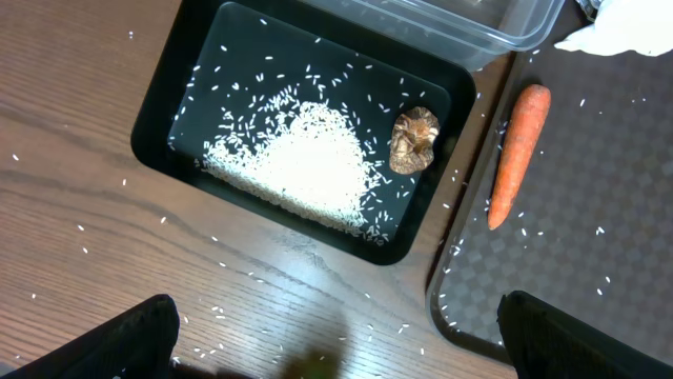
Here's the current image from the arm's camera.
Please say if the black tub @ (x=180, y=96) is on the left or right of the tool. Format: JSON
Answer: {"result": "left"}
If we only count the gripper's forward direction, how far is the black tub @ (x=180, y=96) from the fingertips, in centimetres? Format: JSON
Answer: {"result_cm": 27.7}
